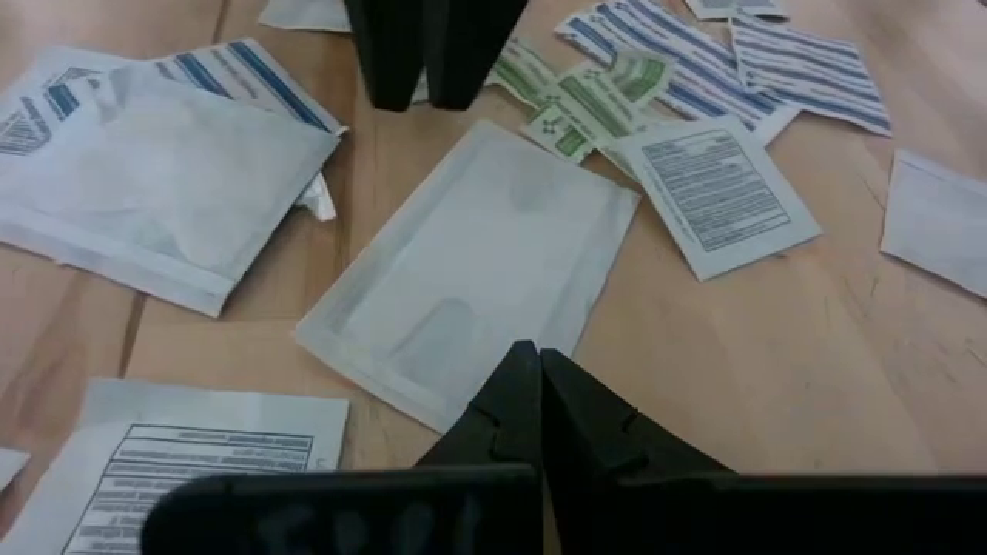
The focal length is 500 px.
- Of the blue-striped white packet at (804, 68) and the plain white packet at (478, 275), is the plain white packet at (478, 275) the one that isn't nearer the camera?
= no
- If a sideways scanning beam hits the blue-striped white packet at (804, 68) after the plain white packet at (478, 275), is it travelling toward the right or left?
= right
- As the camera sees it, on which side, left or right, is the blue-striped white packet at (804, 68) free to be touched without a sideways swipe also catching the plain white packet at (478, 275)?
= right
